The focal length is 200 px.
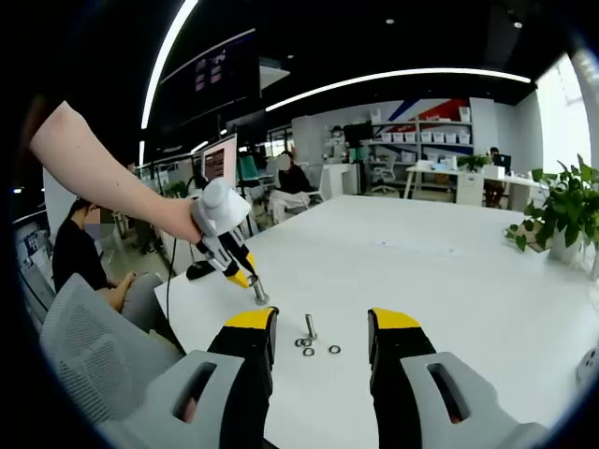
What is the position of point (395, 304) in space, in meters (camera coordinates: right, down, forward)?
(0.160, 0.162, 0.350)

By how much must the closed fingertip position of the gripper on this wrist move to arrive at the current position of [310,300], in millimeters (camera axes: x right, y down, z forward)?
(-22, 110, 272)

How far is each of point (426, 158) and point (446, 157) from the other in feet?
1.961

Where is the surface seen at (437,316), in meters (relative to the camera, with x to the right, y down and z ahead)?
(0.230, 0.176, 0.290)

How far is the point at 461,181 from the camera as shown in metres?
2.200

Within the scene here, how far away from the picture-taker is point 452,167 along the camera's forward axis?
8.378 feet

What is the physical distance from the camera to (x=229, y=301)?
40.9 centimetres

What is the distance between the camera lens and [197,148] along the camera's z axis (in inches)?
170.51

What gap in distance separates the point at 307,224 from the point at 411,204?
56.3cm

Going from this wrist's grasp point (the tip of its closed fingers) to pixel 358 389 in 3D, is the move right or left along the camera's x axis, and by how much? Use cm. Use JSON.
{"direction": "right", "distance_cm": 4.9}

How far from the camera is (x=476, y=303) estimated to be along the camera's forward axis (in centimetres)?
28.2

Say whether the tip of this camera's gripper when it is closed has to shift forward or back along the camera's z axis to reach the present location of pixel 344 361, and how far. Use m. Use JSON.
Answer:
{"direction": "forward", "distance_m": 0.121}

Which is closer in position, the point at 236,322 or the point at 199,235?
the point at 236,322

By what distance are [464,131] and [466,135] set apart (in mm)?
147

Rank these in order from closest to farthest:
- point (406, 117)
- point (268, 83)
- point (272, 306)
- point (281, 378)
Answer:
point (281, 378) < point (272, 306) < point (268, 83) < point (406, 117)

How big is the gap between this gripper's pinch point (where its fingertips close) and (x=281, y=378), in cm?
21.3

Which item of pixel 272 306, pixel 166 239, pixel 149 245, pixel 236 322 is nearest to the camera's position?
pixel 236 322

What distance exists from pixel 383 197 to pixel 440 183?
3.962 meters

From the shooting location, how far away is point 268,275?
1.674 ft

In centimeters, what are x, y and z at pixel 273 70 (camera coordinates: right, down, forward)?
(-68.1, -251.0, 247.6)

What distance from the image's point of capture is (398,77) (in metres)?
3.893

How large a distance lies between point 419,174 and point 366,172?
55.22 inches

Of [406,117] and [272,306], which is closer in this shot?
[272,306]

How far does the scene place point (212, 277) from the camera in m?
0.512

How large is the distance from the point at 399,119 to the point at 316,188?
4035 mm

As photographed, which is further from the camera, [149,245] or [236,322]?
[149,245]

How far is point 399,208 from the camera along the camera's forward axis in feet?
3.040
